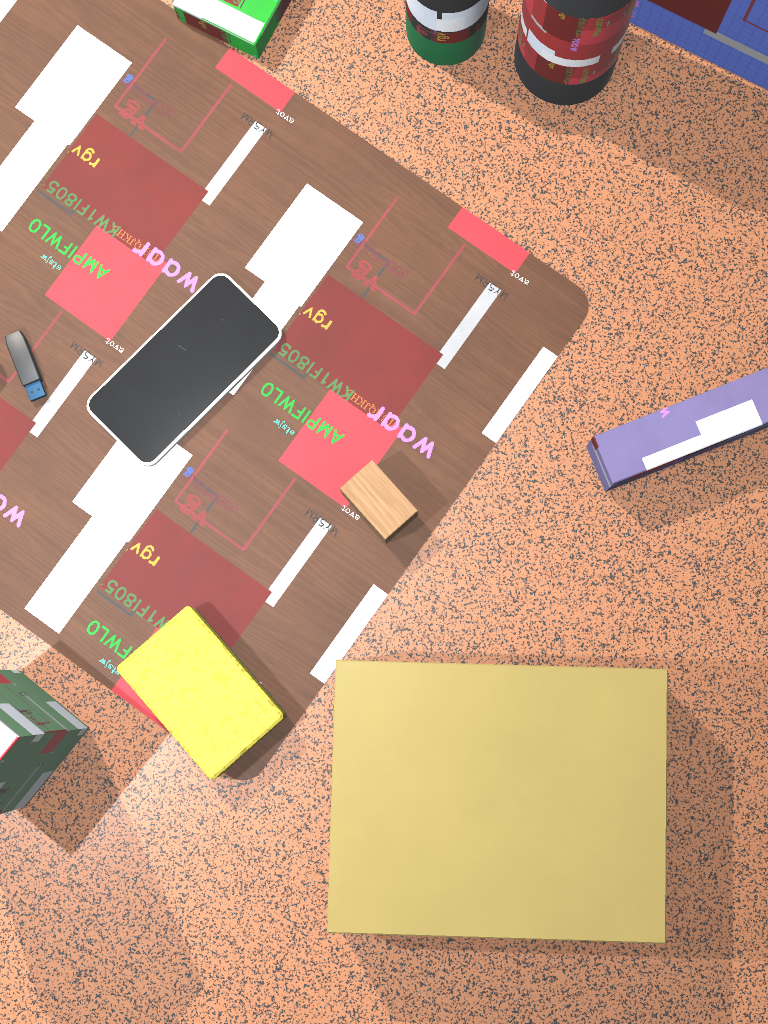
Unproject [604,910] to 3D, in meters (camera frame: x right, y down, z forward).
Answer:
(0.144, 0.260, 1.008)

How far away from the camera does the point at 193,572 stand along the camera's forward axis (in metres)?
1.12

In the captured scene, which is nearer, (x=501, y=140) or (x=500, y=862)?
(x=500, y=862)

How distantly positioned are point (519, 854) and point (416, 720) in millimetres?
110

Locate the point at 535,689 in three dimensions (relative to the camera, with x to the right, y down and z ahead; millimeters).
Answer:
(100, 118, 1024)

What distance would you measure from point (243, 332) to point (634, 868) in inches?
18.36

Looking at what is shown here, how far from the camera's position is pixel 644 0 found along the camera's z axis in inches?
53.87

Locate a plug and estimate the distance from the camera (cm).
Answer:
[25, 365], 112.6 cm

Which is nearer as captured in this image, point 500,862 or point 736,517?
point 500,862

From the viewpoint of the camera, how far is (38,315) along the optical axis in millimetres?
1141

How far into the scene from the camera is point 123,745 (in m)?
1.10

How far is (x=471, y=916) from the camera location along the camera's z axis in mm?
1009

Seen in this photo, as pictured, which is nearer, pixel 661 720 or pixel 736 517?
pixel 661 720

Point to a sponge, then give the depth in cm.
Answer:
(201, 692), 107.5 cm

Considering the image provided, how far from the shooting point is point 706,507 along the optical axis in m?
1.12

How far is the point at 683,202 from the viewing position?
1.14 m

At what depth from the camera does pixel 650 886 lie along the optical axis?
39.72 inches

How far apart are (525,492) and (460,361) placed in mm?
107

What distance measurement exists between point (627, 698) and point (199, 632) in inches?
11.74
